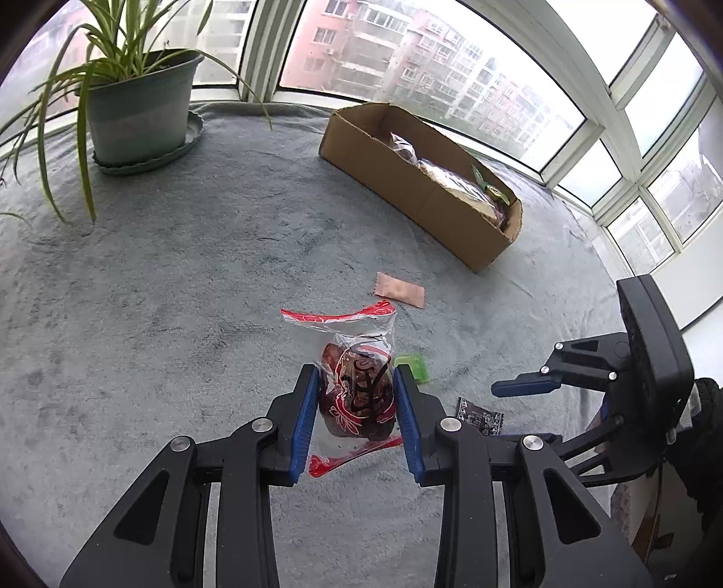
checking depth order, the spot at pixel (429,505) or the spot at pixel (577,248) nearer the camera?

the spot at pixel (429,505)

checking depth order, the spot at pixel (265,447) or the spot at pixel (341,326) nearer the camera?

the spot at pixel (265,447)

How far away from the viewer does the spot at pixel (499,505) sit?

17.4 centimetres

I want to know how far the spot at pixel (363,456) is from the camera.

16.4 centimetres

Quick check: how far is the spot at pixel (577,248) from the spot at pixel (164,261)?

83.6 centimetres

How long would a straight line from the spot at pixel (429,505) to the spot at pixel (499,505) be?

8.5 centimetres

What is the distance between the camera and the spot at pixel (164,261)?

18.1 centimetres

